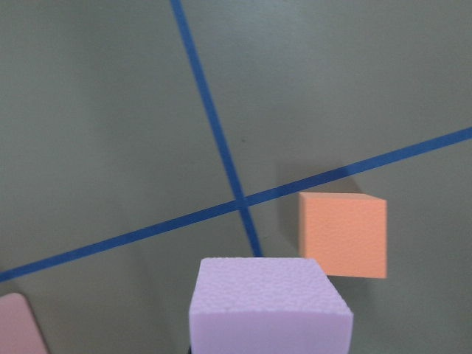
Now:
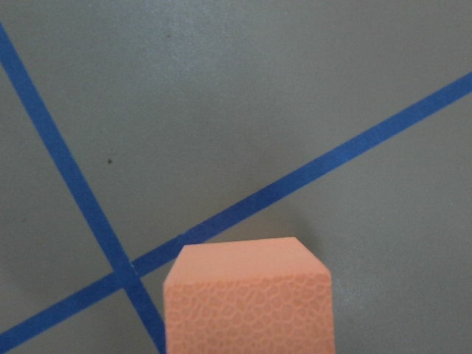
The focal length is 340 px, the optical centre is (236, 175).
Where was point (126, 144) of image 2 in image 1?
[253, 132]
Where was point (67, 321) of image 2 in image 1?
[205, 222]
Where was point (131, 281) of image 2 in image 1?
[243, 207]
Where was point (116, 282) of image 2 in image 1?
[235, 205]
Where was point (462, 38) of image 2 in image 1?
out of view
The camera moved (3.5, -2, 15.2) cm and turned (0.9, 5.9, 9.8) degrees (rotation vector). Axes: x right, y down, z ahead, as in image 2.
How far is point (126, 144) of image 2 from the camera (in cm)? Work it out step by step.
Match in image 1: (253, 132)
Lens distortion: small
Without the rotation = (253, 132) rotated by (-0.9, -5.9, -9.8) degrees = (211, 138)
Shift in x = 211 − 126 = 85 px
Pixels from centre = 211 − 236 = -25 px
Depth = (focal length × move right − pixels from centre × move ahead) ÷ shift = (340 × 3.5 − (-25) × 15.2) ÷ 85 = (1190 − (-380)) ÷ 85 = 1570 ÷ 85 = 18.5 cm
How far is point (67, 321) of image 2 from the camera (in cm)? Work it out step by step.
Match in image 1: (205, 222)
Lens distortion: small
Without the rotation = (205, 222) rotated by (-0.9, -5.9, -9.8) degrees = (178, 236)
Shift in x = 178 − 67 = 111 px
Pixels from centre = 178 − 236 = -58 px
Depth = (focal length × move right − pixels from centre × move ahead) ÷ shift = (340 × 3.5 − (-58) × 15.2) ÷ 111 = (1190 − (-881.6)) ÷ 111 = 2071.6 ÷ 111 = 18.7 cm
